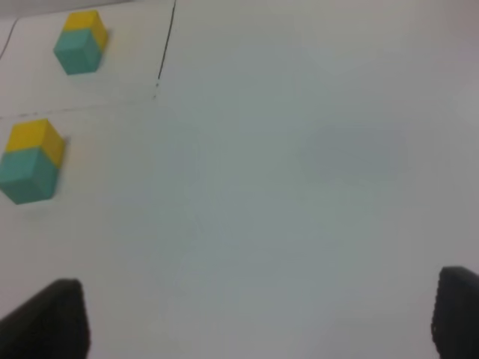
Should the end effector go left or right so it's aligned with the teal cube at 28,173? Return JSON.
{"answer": "left"}
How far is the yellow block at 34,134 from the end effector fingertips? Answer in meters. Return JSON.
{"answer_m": 0.429}
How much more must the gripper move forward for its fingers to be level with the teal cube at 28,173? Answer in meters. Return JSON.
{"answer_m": 0.323}
